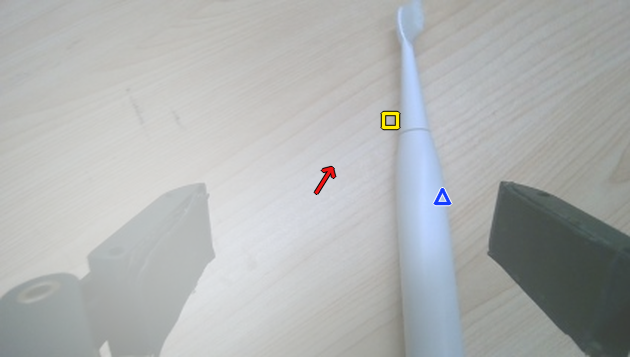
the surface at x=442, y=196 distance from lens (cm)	16.0
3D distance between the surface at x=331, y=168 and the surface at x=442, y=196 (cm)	6.1
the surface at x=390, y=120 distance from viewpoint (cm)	19.0
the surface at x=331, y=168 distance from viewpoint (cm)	18.5
